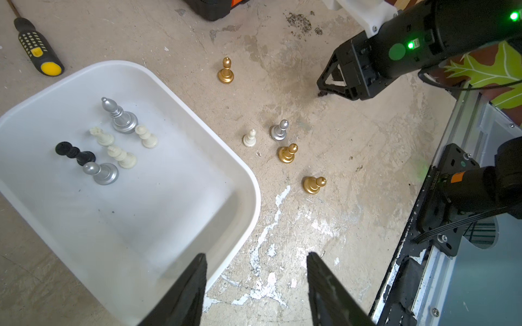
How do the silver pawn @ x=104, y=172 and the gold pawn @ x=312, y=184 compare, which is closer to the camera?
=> silver pawn
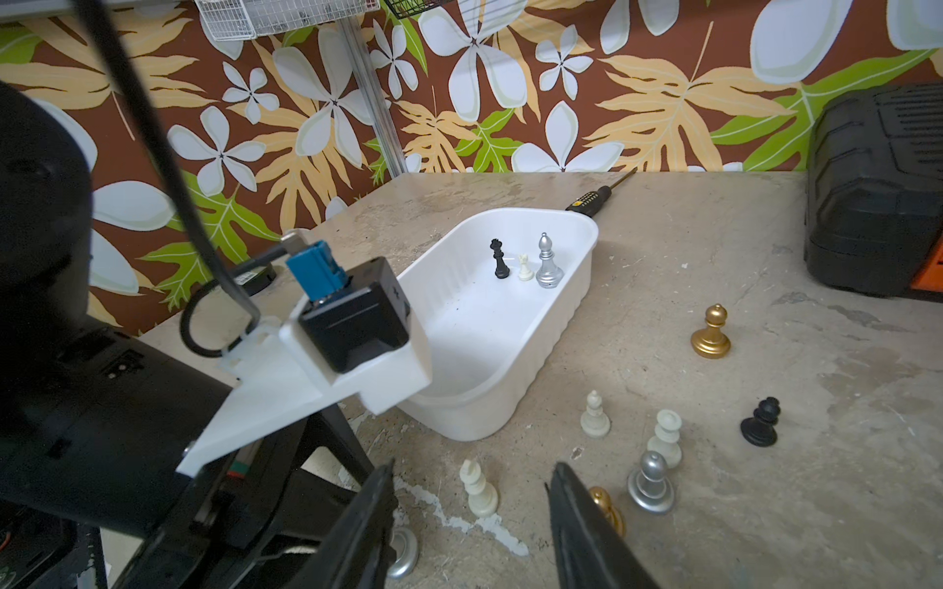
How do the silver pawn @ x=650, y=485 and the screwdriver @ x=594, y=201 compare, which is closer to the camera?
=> silver pawn
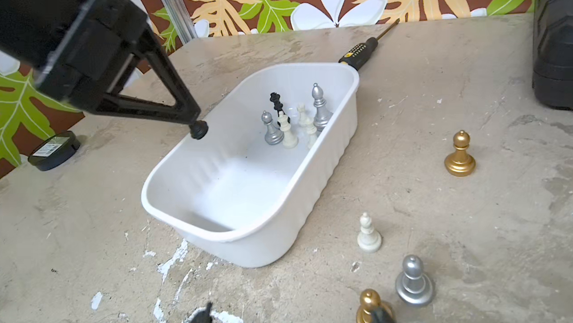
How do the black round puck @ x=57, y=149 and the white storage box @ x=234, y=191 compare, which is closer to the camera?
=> white storage box
